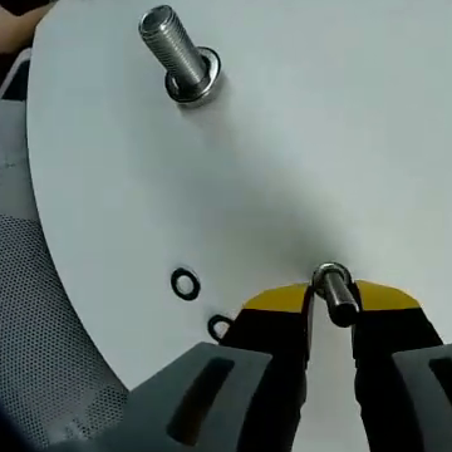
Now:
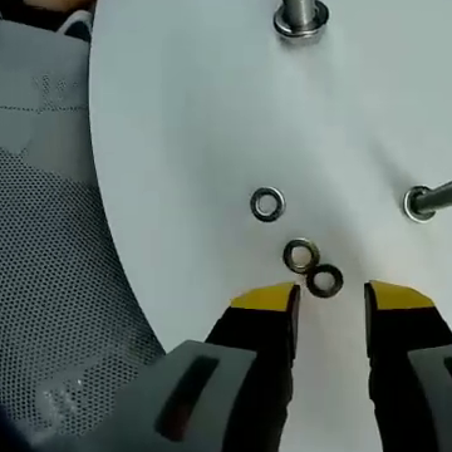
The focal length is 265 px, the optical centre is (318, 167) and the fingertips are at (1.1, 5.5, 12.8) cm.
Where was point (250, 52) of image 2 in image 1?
[154, 115]
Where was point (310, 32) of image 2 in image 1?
[203, 92]
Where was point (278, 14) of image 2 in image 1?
[169, 76]
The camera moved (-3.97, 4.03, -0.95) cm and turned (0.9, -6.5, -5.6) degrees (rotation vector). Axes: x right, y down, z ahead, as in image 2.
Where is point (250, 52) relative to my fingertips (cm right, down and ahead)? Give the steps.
Match in image 1: (154, 115)
Lens distortion: large, but it has little effect on this depth
Without the rotation = (154, 115) rotated by (-0.9, 6.5, 5.6) degrees = (199, 109)
Parallax in y = 109 − 52 = 57 px
Pixels from centre = 109 − 167 = -58 px
Depth = (focal length × move down − pixels from centre × move ahead) / parallax = (265 × 4.03 − (-58) × (-0.95)) / 57 = (1067.95 − 55.1) / 57 = 1012.85 / 57 = 17.8 cm
Right of the camera ≈ -5.0 cm
Down from the camera ≈ -8.5 cm
From the fingertips = (right, down, depth) − fingertips = (-5.0, -8.5, 17.8) − (1.1, 5.5, 12.8) = (-6.1, -14.0, 5.0) cm
If I closed now, would that point be between the fingertips? no
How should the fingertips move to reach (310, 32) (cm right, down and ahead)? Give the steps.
Match in image 1: (203, 92)
Lens distortion: too large to triangulate
Depth ≈ 15.4 cm
Right of the camera ≈ -0.5 cm
Down from the camera ≈ -8.7 cm
From the fingertips = (right, down, depth) − fingertips = (-0.5, -8.7, 15.4) − (1.1, 5.5, 12.8) = (-1.6, -14.2, 2.6) cm
If I closed now, would that point be between the fingertips? no
